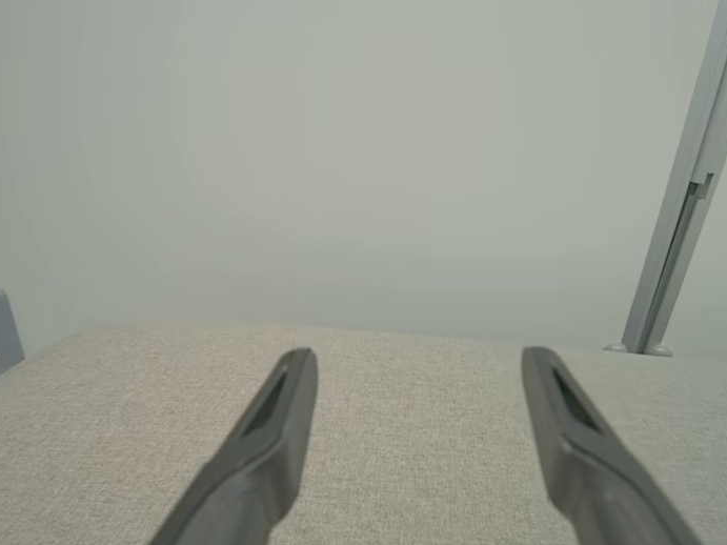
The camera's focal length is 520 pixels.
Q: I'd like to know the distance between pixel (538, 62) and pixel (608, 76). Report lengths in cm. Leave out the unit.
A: 9.1
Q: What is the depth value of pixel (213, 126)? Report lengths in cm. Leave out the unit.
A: 73.3
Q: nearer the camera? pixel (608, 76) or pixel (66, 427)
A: pixel (66, 427)
